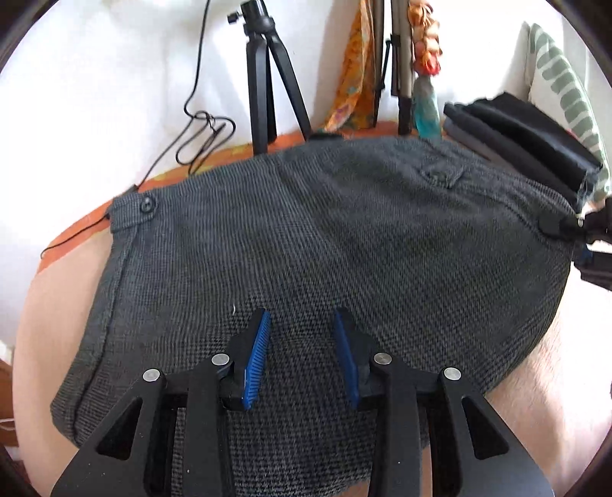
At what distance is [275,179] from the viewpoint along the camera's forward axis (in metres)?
0.196

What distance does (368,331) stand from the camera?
0.366 feet

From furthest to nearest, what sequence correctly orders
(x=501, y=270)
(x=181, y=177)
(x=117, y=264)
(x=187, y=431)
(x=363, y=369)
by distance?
1. (x=181, y=177)
2. (x=117, y=264)
3. (x=501, y=270)
4. (x=363, y=369)
5. (x=187, y=431)

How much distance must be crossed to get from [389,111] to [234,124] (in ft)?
0.818

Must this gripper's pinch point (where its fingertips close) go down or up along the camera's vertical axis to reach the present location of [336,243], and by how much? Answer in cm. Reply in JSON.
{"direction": "up", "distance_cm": 4.1}

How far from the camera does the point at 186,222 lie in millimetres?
182

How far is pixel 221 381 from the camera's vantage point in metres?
0.069

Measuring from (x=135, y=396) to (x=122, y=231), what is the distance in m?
0.186

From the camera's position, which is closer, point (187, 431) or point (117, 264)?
point (187, 431)

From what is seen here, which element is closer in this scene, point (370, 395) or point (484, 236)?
point (370, 395)

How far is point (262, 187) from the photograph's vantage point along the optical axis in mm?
192

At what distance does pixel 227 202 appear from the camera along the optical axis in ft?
0.615

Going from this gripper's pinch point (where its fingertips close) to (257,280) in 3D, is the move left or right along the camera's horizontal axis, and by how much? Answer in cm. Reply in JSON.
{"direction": "left", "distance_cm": 2.6}

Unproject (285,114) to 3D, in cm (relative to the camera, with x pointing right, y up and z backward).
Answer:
(-2.3, 20.5, -30.5)

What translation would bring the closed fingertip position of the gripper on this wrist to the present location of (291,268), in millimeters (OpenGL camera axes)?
(-6, 26, -11)

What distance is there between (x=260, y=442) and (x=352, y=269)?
105mm

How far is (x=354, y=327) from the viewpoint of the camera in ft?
0.322

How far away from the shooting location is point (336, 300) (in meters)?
0.125

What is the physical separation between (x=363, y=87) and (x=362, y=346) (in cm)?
33.1

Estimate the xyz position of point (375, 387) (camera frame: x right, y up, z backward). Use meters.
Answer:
(0.024, -0.044, -0.067)

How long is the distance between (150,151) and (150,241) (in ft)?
0.642

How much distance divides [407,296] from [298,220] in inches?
3.50

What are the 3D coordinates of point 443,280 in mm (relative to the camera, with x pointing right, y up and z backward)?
(81, -15, -117)

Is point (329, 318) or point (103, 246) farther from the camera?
point (103, 246)

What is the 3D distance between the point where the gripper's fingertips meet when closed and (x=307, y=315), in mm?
9

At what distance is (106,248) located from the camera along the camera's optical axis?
209 millimetres

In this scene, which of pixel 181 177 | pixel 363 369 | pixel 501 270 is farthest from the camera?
pixel 181 177
